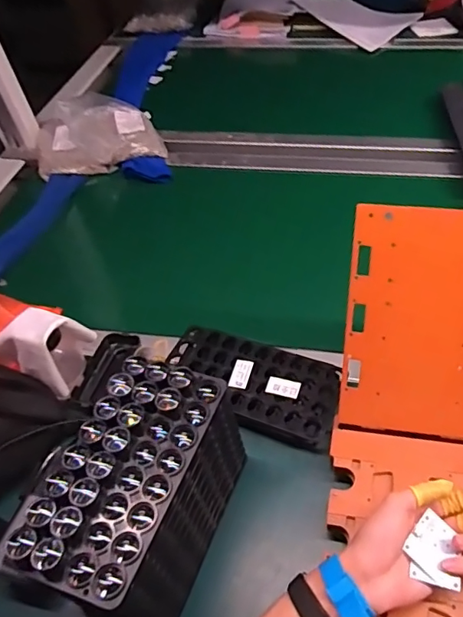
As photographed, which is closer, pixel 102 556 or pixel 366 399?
pixel 102 556

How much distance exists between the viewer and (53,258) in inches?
40.51

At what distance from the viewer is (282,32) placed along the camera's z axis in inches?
50.09

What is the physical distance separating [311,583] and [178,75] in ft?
3.725

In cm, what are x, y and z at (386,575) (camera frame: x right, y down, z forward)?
(12.9, 22.0, 40.2)

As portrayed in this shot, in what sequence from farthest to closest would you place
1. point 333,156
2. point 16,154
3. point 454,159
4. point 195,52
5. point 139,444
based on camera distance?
point 195,52 → point 16,154 → point 333,156 → point 454,159 → point 139,444

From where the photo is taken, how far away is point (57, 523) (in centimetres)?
39.5

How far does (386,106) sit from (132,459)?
41.21 inches

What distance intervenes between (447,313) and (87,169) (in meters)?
0.732

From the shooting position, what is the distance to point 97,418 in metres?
0.450

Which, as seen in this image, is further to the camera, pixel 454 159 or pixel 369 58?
pixel 369 58

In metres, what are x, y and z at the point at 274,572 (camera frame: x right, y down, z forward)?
(0.046, 0.267, 0.506)

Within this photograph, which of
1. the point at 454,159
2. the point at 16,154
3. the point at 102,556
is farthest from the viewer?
the point at 16,154

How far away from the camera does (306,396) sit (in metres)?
0.588

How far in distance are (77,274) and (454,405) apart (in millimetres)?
809

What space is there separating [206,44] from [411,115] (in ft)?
1.762

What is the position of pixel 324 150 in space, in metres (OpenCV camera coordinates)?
(0.179, -0.294, 0.952)

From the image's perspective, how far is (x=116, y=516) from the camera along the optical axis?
406 millimetres

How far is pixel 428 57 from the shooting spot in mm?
1142

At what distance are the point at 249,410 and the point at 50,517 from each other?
24.7 centimetres

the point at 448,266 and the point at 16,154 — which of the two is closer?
the point at 448,266

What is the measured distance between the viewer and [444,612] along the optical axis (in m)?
0.418

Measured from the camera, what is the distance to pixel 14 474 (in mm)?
593
